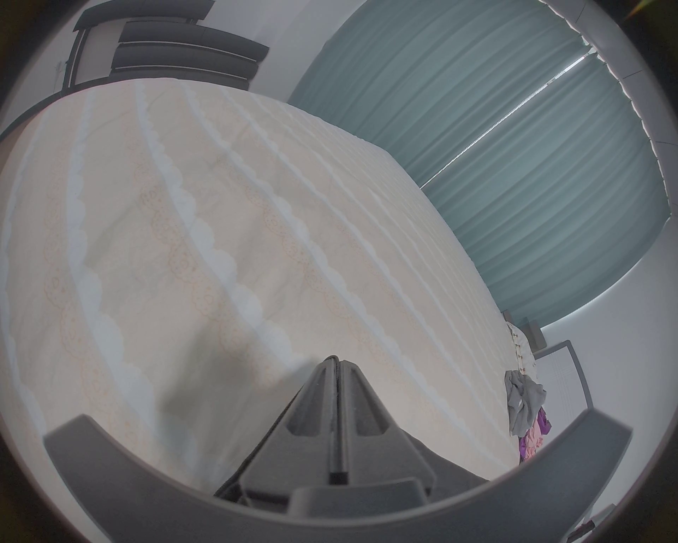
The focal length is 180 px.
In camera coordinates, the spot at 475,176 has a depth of 104 centimetres.
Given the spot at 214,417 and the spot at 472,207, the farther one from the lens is the spot at 472,207.
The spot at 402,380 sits 15 centimetres from the camera.
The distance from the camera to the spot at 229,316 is 10 centimetres.
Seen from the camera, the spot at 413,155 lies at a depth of 120 centimetres.
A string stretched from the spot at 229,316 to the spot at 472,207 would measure 157 centimetres.
